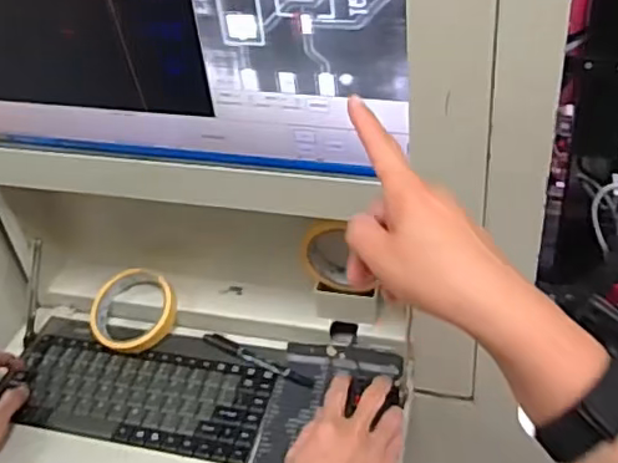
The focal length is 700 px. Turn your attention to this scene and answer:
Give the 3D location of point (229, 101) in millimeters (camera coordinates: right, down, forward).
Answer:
(-64, -107, 562)

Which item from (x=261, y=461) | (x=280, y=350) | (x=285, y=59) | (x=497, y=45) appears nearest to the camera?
(x=497, y=45)

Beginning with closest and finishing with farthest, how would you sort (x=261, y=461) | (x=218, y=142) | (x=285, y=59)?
(x=285, y=59), (x=218, y=142), (x=261, y=461)

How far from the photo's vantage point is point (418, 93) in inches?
19.67

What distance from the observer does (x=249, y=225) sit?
80.4cm

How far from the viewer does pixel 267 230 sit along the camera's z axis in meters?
0.80

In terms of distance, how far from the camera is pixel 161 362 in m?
0.76

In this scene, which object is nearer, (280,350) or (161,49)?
(161,49)

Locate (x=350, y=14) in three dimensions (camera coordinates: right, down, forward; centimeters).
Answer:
(3.0, -15.5, 48.1)

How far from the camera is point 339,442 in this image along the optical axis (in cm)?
59.7

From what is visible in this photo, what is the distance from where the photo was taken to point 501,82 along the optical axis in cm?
47.3

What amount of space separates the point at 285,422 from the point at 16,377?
0.961 feet

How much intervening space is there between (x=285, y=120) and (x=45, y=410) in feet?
1.30

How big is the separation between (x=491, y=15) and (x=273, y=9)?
6.16 inches

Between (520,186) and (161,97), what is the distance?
0.30m

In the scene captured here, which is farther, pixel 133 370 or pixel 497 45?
pixel 133 370

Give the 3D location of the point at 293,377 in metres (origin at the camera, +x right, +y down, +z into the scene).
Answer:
(-0.015, 0.145, 0.725)

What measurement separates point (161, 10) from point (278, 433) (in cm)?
40.0

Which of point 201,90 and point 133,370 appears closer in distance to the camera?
point 201,90

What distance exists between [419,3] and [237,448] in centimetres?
43.9

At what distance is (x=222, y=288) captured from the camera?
794 mm

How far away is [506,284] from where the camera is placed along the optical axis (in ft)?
1.15

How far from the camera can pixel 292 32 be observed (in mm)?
503
